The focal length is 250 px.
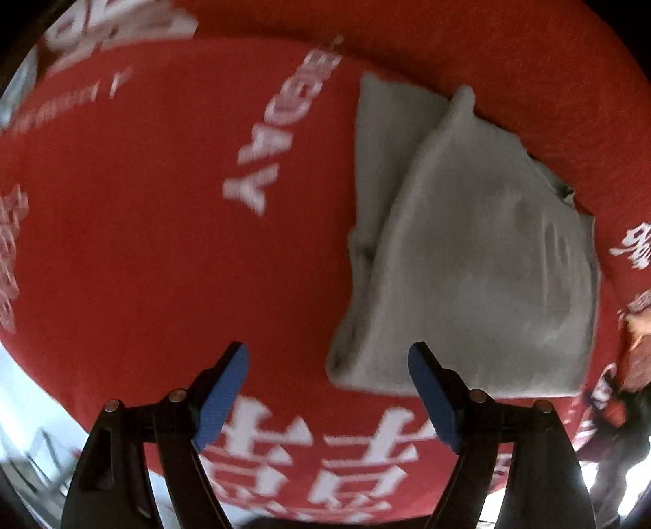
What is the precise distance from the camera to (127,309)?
15.0cm

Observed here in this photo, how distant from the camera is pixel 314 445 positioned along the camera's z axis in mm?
171

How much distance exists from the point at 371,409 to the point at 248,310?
12.0cm

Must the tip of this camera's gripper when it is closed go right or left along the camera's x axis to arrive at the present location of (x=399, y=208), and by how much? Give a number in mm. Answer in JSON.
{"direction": "right", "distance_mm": 52}

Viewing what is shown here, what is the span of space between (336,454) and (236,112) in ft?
1.002

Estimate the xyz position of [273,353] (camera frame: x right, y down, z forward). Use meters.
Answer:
(-0.037, 0.053, 0.166)

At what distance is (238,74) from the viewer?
179mm

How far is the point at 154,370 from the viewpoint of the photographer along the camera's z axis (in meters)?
0.150

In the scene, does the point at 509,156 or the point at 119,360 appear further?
the point at 509,156

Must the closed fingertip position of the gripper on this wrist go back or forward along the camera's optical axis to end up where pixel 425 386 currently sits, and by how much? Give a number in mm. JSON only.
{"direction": "back", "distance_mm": 35}

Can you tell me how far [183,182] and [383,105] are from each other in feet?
0.626

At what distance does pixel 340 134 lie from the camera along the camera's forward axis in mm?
185

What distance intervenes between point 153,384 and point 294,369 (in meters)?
0.117

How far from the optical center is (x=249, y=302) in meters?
0.165

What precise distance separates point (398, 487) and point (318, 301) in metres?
0.217

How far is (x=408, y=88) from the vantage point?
0.200 m

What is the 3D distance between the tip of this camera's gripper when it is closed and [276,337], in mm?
50

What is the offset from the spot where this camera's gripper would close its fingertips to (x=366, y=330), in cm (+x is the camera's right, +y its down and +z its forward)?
(2.5, 0.0, 2.8)

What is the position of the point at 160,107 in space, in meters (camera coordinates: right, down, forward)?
(-0.167, -0.169, 0.166)

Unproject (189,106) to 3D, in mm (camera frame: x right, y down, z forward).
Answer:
(-130, -160, 170)

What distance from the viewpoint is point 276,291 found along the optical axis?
0.553ft

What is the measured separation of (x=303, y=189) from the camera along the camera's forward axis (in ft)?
0.577

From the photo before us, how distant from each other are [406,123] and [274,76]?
136 mm
